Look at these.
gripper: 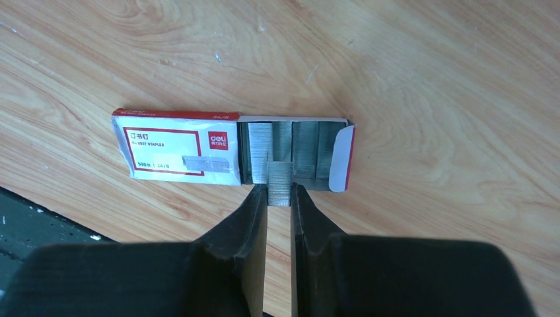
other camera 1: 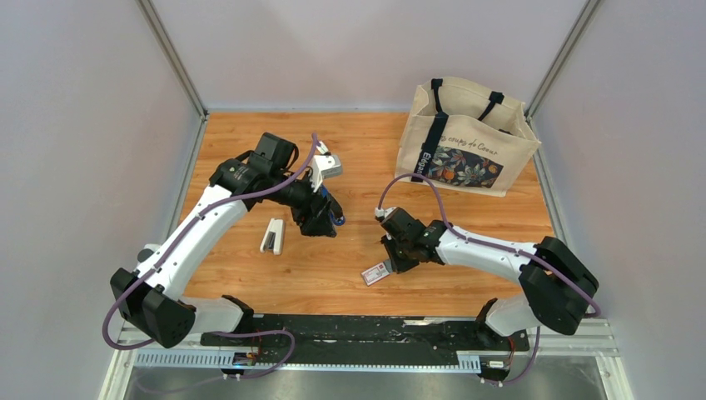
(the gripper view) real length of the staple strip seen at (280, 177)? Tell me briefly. 23 millimeters end to end.
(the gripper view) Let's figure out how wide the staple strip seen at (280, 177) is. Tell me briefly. The staple strip seen at (280, 177): about 13 millimeters.
